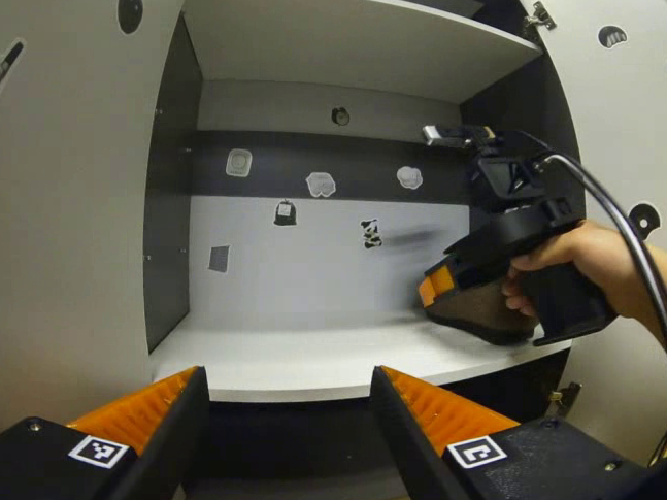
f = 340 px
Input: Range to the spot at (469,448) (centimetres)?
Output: 7.2 centimetres
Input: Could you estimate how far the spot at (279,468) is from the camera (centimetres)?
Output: 32.7 centimetres
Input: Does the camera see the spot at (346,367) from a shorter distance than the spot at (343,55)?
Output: Yes
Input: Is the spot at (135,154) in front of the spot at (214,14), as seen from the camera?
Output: Yes
